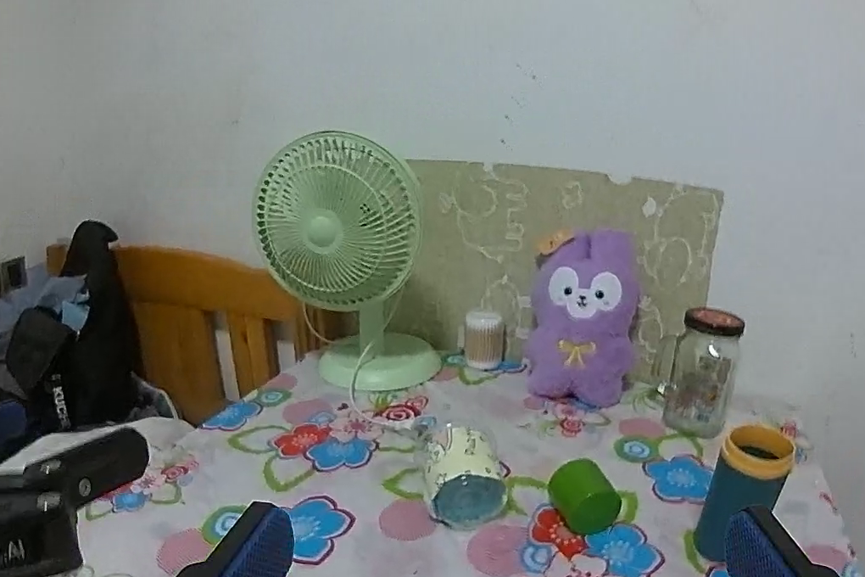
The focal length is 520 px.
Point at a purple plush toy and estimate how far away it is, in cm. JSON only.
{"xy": [584, 299], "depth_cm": 63.5}
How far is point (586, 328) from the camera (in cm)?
62.9
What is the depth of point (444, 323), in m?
0.788
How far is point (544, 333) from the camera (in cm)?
65.7
